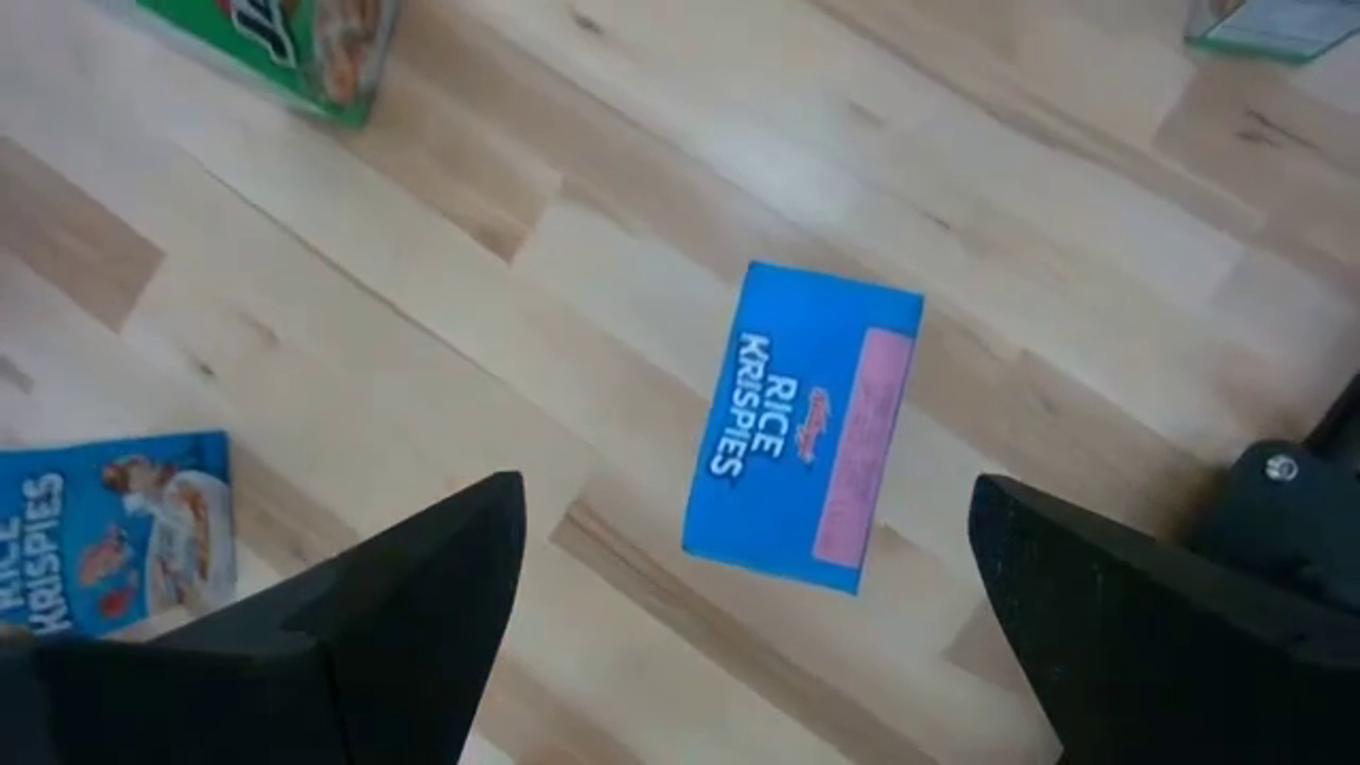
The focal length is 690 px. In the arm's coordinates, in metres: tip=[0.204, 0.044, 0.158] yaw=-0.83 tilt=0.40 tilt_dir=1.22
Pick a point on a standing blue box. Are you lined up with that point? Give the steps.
Standing blue box: at (804, 426)
Going straight down, the gripper lands at: (777, 469)
Offset right in the picture ≈ 0.005 m
Offset up in the picture ≈ 0.010 m
Picture right, in the arm's axes = (cos(yaw), sin(yaw)) = (cos(-0.83), sin(-0.83)) = (0.675, -0.738)
Picture up, in the arm's axes = (-sin(yaw), cos(yaw)) = (0.738, 0.675)
Move = offset right × picture right + offset up × picture up = 0.005 × (0.675, -0.738) + 0.010 × (0.738, 0.675) = (0.011, 0.003) m
New position = tip + move = (0.204, 0.044) + (0.011, 0.003) = (0.215, 0.047) m
Length of the move = √(0.011² + 0.003²) = 0.011 m
Lined up (within 0.02 m)? 0.011 < 0.02, so yes
